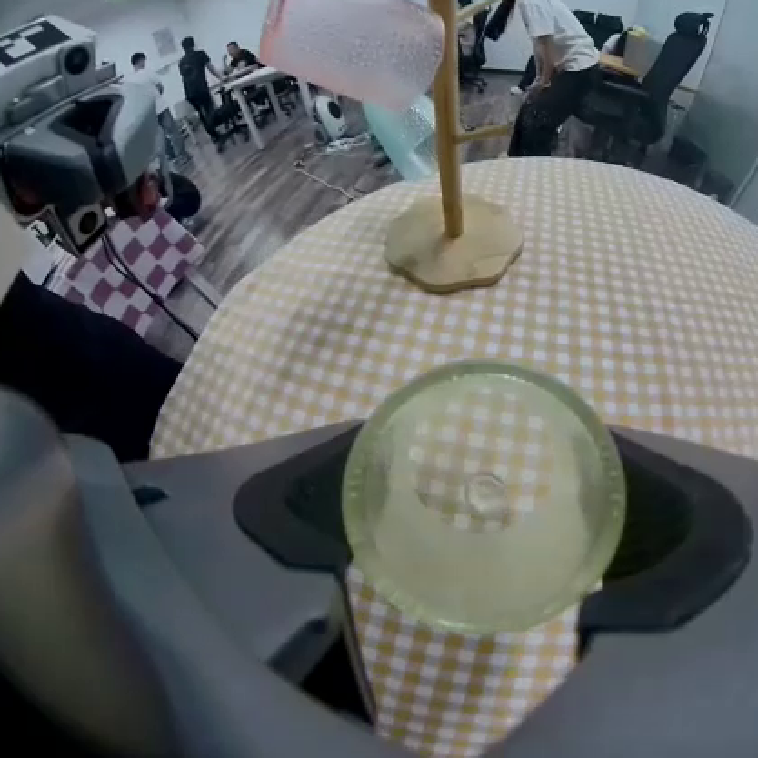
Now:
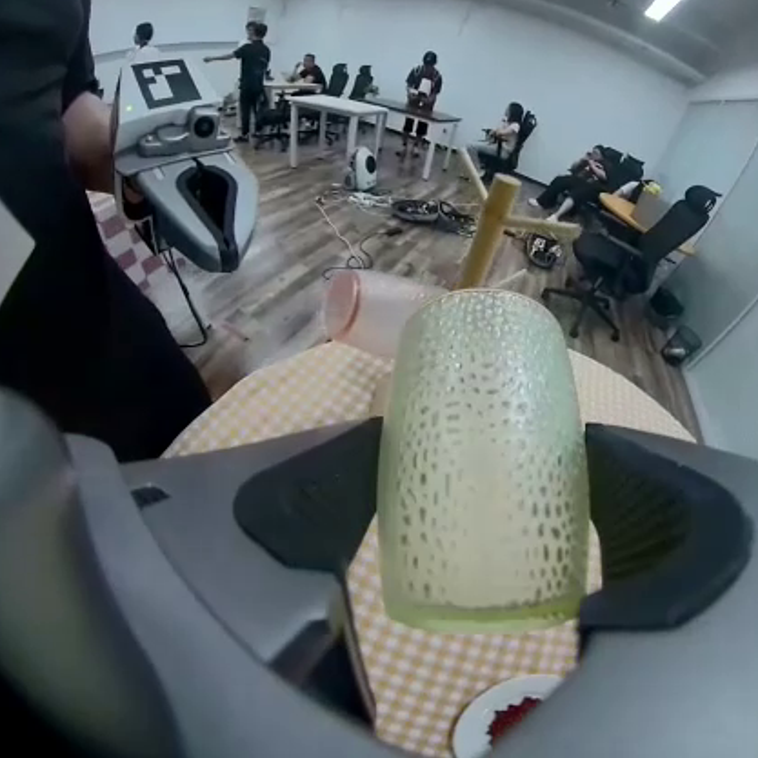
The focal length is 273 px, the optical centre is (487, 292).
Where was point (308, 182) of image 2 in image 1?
[281, 155]
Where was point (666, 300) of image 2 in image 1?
[685, 149]
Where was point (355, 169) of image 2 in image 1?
[321, 121]
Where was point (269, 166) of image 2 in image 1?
[240, 158]
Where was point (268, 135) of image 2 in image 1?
[225, 133]
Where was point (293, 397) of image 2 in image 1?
[297, 276]
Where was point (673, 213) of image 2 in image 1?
[668, 48]
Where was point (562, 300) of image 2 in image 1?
hidden
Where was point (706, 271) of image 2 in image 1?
[718, 112]
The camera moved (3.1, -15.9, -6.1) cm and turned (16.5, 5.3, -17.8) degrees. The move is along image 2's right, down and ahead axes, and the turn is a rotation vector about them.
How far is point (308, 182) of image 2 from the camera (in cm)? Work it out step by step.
In image 1: (281, 155)
Lens distortion: too large to triangulate
Estimated depth ~ 236.1 cm
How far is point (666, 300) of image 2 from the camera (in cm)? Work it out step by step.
In image 1: (685, 149)
Lens distortion: too large to triangulate
Estimated depth ~ 228.5 cm
